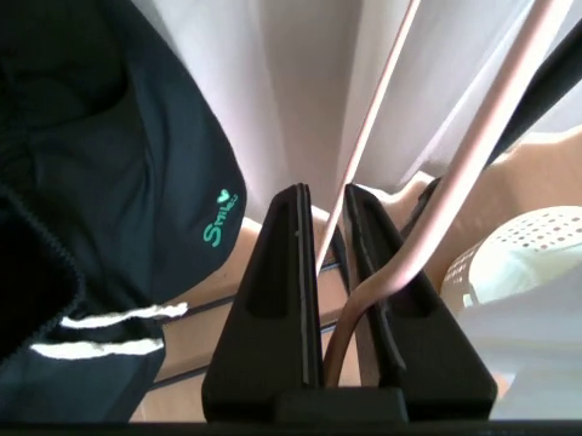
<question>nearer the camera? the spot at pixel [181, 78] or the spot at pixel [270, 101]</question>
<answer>spot at pixel [181, 78]</answer>
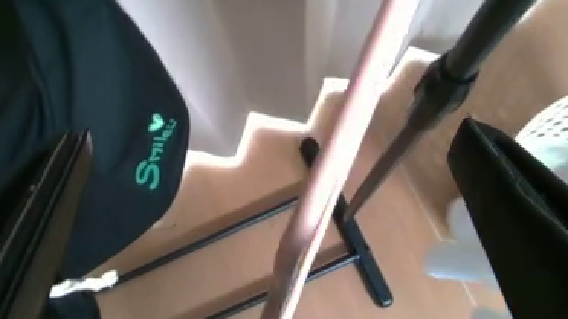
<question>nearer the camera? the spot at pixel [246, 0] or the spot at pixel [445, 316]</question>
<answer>spot at pixel [246, 0]</answer>
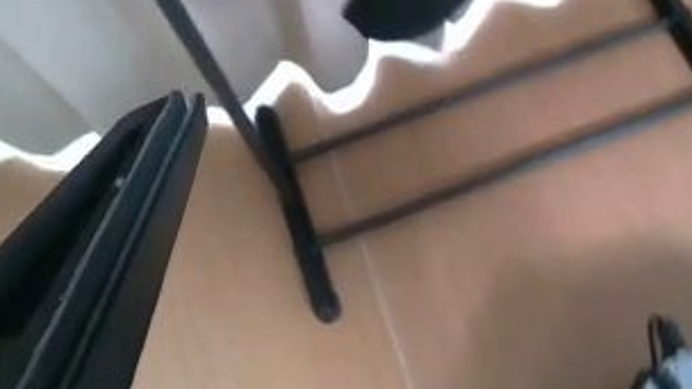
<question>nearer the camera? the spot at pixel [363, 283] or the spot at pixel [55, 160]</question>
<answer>spot at pixel [363, 283]</answer>
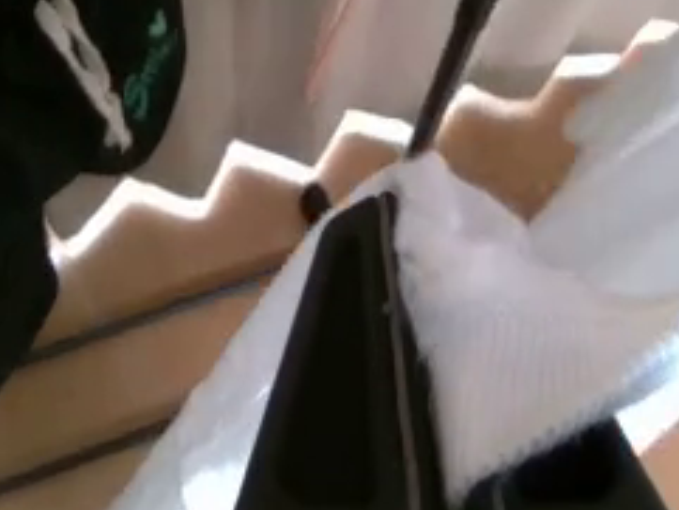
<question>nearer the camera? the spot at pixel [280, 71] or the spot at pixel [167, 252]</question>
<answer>spot at pixel [280, 71]</answer>
